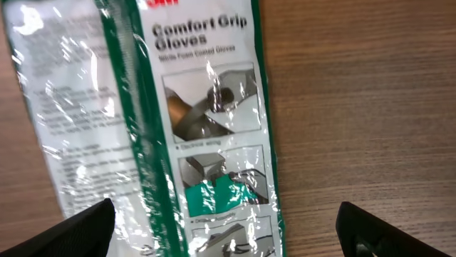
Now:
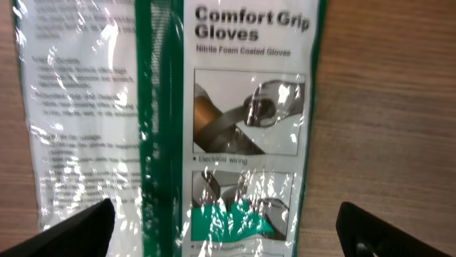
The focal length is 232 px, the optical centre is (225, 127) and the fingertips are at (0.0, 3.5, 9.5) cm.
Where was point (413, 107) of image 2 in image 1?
[356, 71]
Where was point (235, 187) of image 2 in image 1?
[216, 165]
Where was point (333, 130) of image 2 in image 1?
[290, 103]
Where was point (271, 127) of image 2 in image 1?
[233, 110]
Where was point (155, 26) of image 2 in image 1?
[123, 48]
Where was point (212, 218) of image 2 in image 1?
[203, 195]
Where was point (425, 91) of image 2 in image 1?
[362, 55]
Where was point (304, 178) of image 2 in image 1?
[272, 147]
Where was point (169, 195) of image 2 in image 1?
[164, 182]
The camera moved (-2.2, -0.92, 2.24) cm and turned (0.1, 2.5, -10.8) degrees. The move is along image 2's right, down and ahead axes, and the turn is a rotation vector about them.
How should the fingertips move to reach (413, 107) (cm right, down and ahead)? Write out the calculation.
In image 1: (356, 71)
Lens distortion: small
With the camera's turn undone = (356, 71) rotated by (-0.1, -2.5, 10.8) degrees = (351, 97)
Shift in x = 351 - 413 = -62 px
Pixels from centre = 351 - 225 = 126 px
Depth = (focal length · move right - pixels from centre · move ahead) / shift = (232 · (-2.2) - 126 · 2.24) / (-62) = (-510.4 - 282.24) / (-62) = -792.64 / (-62) = 12.8 cm
Right of the camera = (x - centre x) · depth / focal length = (413 - 225) · 12.8 / 232 = 10.4 cm
Down from the camera = (y - centre y) · depth / focal length = (107 - 127) · 12.8 / 232 = -1.1 cm
From the fingertips = (right, down, depth) - fingertips = (10.4, -1.1, 12.8) - (0.0, 3.5, 9.5) = (10.4, -4.6, 3.3) cm
Is that point where the fingertips would close? no
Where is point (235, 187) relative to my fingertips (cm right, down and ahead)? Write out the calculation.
In image 1: (216, 165)
Lens distortion: small
With the camera's turn undone = (216, 165) rotated by (-0.1, -2.5, 10.8) degrees = (199, 162)
Shift in x = 199 - 235 = -36 px
Pixels from centre = 199 - 225 = -26 px
Depth = (focal length · move right - pixels from centre · move ahead) / shift = (232 · (-2.2) - (-26) · 2.24) / (-36) = (-510.4 - (-58.24)) / (-36) = -452.16 / (-36) = 12.6 cm
Right of the camera = (x - centre x) · depth / focal length = (235 - 225) · 12.6 / 232 = 0.5 cm
Down from the camera = (y - centre y) · depth / focal length = (187 - 127) · 12.6 / 232 = 3.3 cm
From the fingertips = (right, down, depth) - fingertips = (0.5, 3.3, 12.6) - (0.0, 3.5, 9.5) = (0.5, -0.2, 3.1) cm
Is that point where the fingertips would close? no
